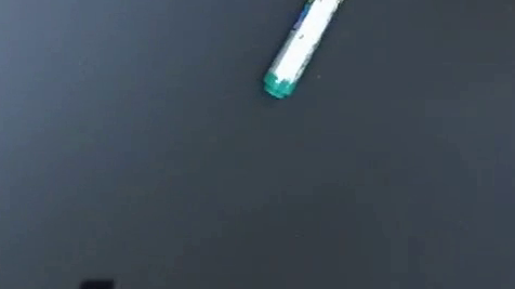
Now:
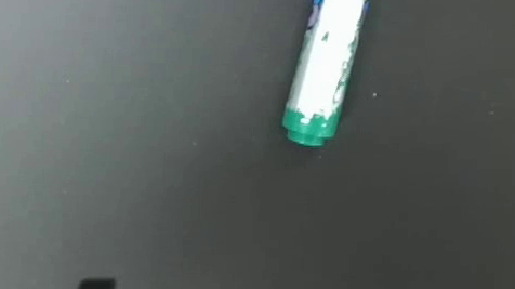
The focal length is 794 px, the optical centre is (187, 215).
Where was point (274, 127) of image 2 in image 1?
[256, 82]
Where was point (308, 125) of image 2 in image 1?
[279, 84]
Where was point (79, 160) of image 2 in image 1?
[136, 71]
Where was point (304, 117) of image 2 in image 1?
[278, 79]
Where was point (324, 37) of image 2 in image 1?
[300, 36]
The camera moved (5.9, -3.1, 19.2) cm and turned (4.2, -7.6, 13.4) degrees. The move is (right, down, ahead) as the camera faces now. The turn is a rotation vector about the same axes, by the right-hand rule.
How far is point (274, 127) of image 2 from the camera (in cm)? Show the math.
In image 1: (256, 82)
Lens distortion: small
With the camera's turn undone = (256, 82) rotated by (-4.2, 7.6, -13.4) degrees = (335, 114)
Shift in x = 335 - 274 = 61 px
Pixels from centre = 335 - 187 = 148 px
Depth = (focal length · move right - pixels from centre · move ahead) / shift = (794 · 5.9 - 148 · 19.2) / 61 = (4684.6 - 2841.6) / 61 = 1843 / 61 = 30.2 cm
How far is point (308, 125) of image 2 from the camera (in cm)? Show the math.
In image 1: (279, 84)
Lens distortion: small
With the camera's turn undone = (279, 84) rotated by (-4.2, 7.6, -13.4) degrees = (359, 110)
Shift in x = 359 - 308 = 51 px
Pixels from centre = 359 - 187 = 172 px
Depth = (focal length · move right - pixels from centre · move ahead) / shift = (794 · 5.9 - 172 · 19.2) / 51 = (4684.6 - 3302.4) / 51 = 1382.2 / 51 = 27.1 cm
